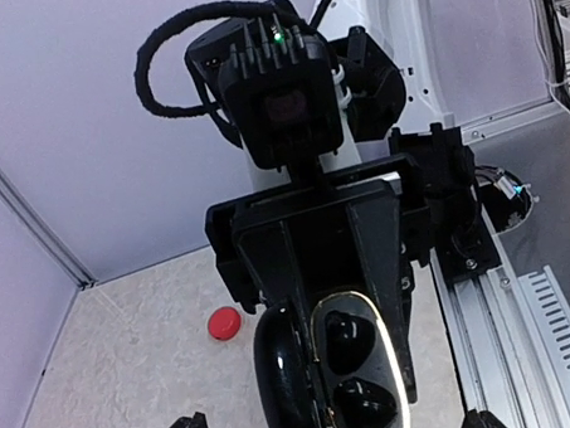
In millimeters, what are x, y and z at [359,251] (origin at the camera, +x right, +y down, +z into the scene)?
(29, 14, 170)

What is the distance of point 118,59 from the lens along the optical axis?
0.652 metres

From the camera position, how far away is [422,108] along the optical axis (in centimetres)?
43.1

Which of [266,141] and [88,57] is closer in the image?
[266,141]

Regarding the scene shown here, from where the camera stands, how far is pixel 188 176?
30.72 inches

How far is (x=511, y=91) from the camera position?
2.105 feet

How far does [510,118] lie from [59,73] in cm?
75.2

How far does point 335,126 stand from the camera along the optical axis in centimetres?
17.1

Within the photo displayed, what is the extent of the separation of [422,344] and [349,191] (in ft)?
1.035

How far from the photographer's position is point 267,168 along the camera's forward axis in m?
0.180

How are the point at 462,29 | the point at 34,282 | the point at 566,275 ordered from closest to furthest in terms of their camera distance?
the point at 566,275, the point at 462,29, the point at 34,282

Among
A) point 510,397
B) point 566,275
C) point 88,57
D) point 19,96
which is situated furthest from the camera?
point 19,96

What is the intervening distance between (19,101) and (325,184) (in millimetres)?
740

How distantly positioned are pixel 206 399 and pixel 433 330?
0.934 ft

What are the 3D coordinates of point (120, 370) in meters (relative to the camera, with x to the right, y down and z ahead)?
(-0.258, 0.239, 0.628)

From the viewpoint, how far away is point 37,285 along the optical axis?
0.822 metres

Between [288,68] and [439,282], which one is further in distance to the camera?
[439,282]

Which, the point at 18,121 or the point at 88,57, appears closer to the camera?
the point at 88,57

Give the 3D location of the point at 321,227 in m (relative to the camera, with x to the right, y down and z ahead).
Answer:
(0.015, 0.005, 0.182)

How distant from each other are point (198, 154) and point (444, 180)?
17.52 inches

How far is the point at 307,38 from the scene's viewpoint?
15.9 centimetres

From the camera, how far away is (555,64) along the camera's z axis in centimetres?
58.2

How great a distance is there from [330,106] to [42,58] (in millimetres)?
685
